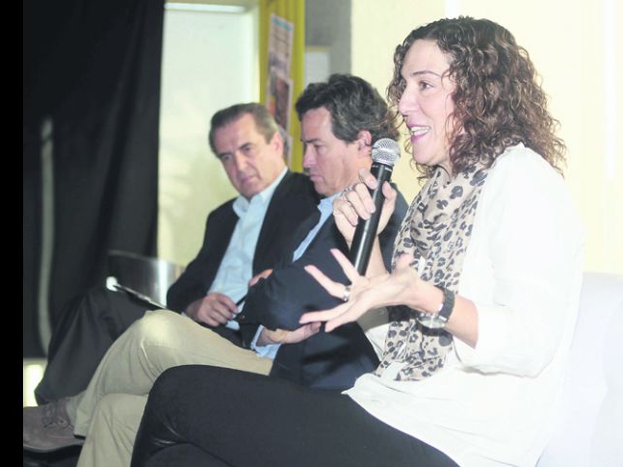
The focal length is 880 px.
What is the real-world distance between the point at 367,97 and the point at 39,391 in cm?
150

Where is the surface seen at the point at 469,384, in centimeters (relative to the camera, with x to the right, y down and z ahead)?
(27, 26, 148)

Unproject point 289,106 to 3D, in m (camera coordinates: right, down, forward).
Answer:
(-0.11, -0.61, 4.27)

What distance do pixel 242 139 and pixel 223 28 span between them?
111 inches

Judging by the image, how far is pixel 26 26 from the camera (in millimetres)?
5473

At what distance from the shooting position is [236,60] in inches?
241

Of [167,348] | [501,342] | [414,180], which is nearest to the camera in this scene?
[501,342]

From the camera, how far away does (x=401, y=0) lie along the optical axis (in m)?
3.23

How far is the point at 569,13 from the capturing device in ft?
8.00

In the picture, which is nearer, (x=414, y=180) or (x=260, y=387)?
(x=260, y=387)

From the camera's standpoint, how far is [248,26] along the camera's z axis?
6115 millimetres

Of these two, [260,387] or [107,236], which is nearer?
[260,387]

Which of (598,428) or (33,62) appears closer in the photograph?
(598,428)

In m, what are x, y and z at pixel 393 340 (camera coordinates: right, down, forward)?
(0.16, 0.21, 1.73)

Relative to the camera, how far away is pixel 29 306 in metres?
5.59

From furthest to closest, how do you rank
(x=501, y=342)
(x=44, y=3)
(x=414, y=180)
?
(x=44, y=3), (x=414, y=180), (x=501, y=342)

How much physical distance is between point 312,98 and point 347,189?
3.81 feet

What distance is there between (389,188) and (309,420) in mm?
435

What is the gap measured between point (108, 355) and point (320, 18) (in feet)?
7.35

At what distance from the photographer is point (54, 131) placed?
558cm

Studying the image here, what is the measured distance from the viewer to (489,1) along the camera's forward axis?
105 inches

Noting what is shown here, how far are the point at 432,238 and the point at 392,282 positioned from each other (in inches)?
16.4

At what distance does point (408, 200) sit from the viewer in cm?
332
